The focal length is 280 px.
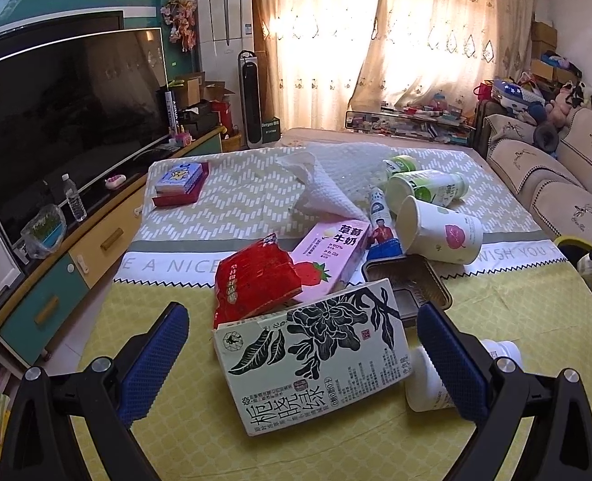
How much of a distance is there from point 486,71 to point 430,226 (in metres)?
3.023

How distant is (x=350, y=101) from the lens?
2590 millimetres

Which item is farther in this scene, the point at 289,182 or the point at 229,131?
the point at 229,131

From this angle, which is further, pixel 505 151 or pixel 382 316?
pixel 505 151

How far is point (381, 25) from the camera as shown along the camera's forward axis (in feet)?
6.612

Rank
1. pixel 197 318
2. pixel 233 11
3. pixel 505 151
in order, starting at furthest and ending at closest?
pixel 233 11 → pixel 505 151 → pixel 197 318

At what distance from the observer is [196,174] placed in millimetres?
423

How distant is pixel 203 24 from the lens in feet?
5.928

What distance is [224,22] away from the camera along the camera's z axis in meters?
1.864

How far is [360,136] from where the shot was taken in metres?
2.353

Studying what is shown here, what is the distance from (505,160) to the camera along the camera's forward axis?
5.001 ft

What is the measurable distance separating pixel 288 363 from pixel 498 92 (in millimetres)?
2708

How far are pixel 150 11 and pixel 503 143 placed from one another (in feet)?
9.692

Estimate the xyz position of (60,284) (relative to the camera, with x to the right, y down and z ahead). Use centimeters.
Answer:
(-101.6, 20.1, 87.7)

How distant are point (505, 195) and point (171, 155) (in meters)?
1.692

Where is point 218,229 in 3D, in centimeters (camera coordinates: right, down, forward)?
(-9.7, -1.4, 33.9)

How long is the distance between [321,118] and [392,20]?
4.352ft

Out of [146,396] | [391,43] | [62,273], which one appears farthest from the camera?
[391,43]

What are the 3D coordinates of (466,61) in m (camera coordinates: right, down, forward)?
(1.717, -1.776, 1.971)

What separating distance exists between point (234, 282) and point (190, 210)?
0.653 ft

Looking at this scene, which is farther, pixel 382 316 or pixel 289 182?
pixel 289 182

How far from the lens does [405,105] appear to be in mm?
2442

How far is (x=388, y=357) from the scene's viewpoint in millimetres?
164
